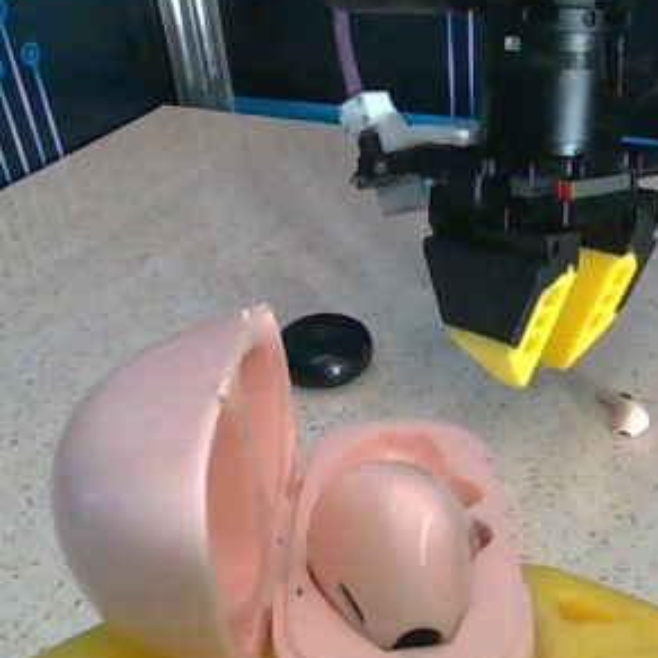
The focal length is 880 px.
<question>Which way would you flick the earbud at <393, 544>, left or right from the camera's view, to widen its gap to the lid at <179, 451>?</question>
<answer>right</answer>
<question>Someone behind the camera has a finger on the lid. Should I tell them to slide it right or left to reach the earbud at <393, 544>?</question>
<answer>right</answer>
